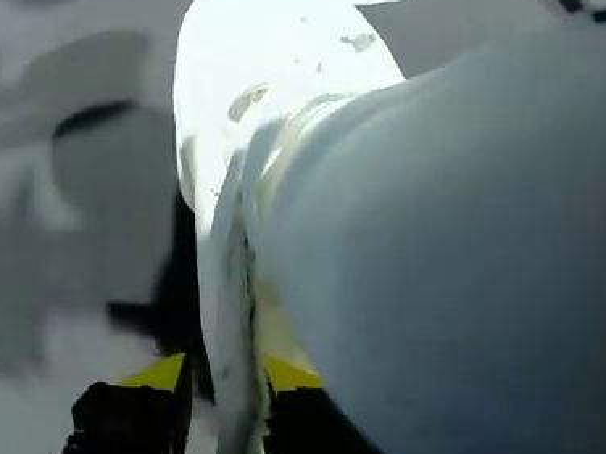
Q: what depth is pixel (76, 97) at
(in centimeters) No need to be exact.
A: 16 centimeters
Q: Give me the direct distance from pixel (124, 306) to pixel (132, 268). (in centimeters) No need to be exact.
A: 2 centimeters
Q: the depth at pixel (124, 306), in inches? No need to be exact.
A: 6 inches
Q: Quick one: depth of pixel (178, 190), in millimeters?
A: 160 millimeters
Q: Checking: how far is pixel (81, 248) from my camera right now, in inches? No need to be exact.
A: 6 inches
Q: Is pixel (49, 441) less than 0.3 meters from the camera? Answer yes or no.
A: yes
